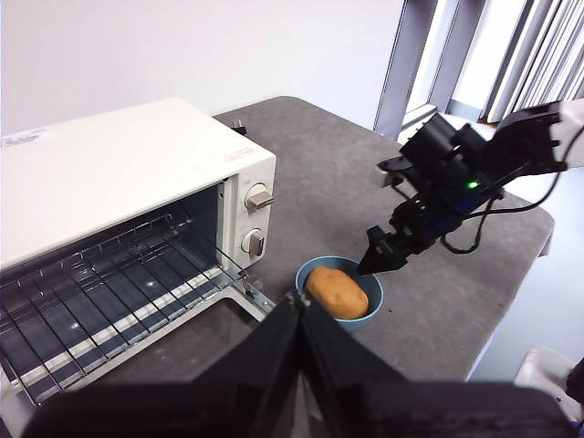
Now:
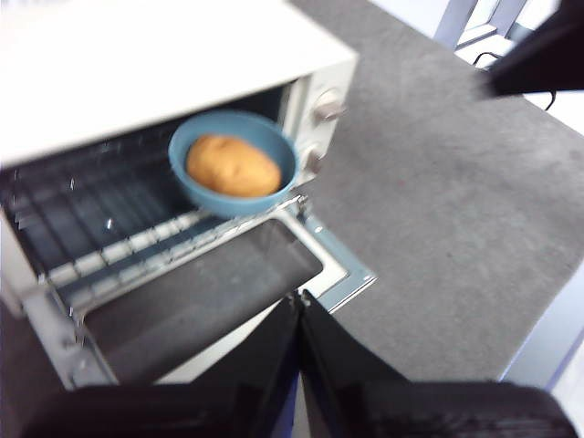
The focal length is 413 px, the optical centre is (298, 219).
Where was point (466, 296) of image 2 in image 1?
[408, 345]
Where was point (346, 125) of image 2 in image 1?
[290, 209]
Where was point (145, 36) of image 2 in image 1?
[97, 163]
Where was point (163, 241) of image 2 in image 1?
[124, 331]
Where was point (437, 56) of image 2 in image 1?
[368, 140]
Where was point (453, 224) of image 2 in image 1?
[391, 283]
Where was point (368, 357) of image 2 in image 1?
on the gripper
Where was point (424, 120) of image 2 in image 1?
[360, 196]
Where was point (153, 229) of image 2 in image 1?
[115, 323]
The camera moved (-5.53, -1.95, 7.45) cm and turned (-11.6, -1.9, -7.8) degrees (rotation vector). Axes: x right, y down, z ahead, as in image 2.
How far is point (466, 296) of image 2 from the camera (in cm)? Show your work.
In image 1: (408, 345)
Lens distortion: small
Corrected for the turn = (408, 345) rotated by (11.6, 1.9, 7.8) degrees = (406, 273)
Parallax in x = 406 − 466 = -60 px
Pixels from centre = 406 − 298 = 108 px
Depth = (focal length × move right − pixels from centre × move ahead) ÷ parallax = (413 × (-5.53) − 108 × 7.45) ÷ (-60) = (-2283.89 − 804.6) ÷ (-60) = -3088.49 ÷ (-60) = 51.5 cm
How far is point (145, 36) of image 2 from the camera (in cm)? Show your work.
In image 1: (97, 163)
Lens distortion: small
Corrected for the turn = (97, 163) rotated by (11.6, 1.9, 7.8) degrees = (119, 48)
Parallax in x = 119 − 145 = -26 px
Pixels from centre = 119 − 298 = -179 px
Depth = (focal length × move right − pixels from centre × move ahead) ÷ parallax = (413 × (-5.53) − (-179) × 7.45) ÷ (-26) = (-2283.89 − (-1333.55)) ÷ (-26) = -950.34 ÷ (-26) = 36.6 cm
